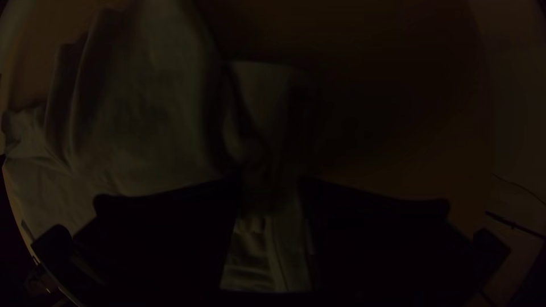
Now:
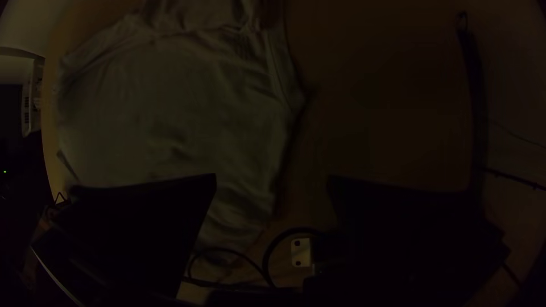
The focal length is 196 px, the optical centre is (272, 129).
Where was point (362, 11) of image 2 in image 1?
[424, 160]
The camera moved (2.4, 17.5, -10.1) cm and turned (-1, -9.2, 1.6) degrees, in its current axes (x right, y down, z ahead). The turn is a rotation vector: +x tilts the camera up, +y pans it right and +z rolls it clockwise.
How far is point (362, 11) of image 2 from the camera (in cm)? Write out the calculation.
In image 1: (424, 160)
Lens distortion: too large to triangulate
Depth ≈ 20.1 cm
